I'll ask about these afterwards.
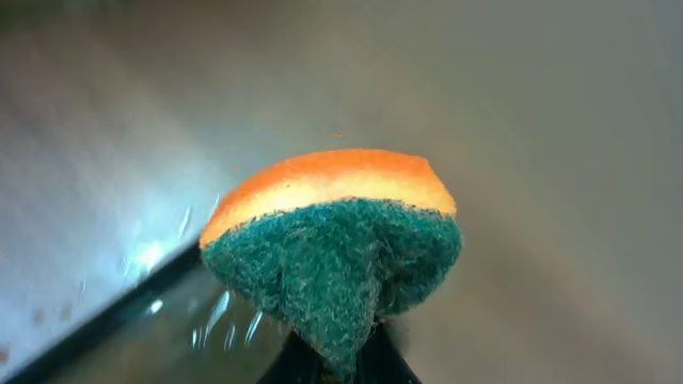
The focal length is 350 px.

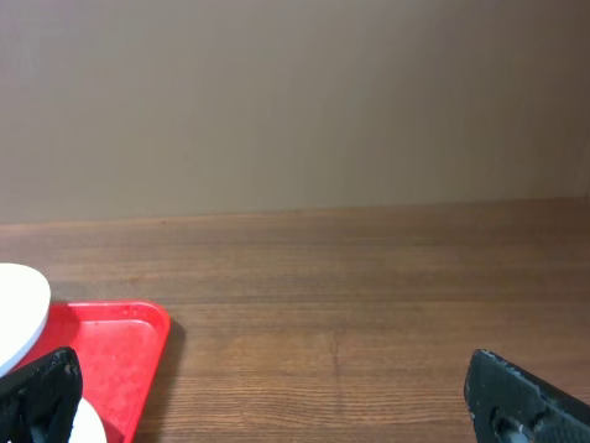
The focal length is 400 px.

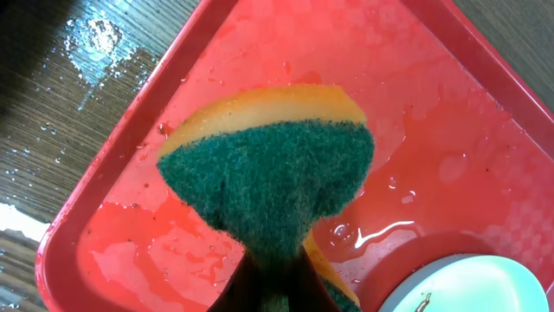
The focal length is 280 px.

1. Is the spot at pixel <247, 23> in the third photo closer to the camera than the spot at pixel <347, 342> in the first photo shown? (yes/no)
no
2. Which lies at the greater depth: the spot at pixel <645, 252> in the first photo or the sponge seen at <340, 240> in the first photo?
spot at pixel <645, 252> in the first photo
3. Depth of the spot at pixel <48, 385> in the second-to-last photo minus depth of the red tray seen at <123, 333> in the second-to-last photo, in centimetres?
-29.5
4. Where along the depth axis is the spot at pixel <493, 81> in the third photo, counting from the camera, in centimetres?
21.4
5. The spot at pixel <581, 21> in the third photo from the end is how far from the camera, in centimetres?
32.2
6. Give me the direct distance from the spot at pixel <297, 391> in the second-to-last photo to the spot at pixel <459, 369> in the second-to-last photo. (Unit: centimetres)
13.5
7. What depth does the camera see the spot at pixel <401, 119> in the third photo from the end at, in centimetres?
47.2
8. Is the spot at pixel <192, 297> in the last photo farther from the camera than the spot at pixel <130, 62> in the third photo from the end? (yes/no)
no
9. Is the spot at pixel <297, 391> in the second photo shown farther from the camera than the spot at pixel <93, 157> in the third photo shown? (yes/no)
yes
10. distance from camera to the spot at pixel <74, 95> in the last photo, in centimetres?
15.7
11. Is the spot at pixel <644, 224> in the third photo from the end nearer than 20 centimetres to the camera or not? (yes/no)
no
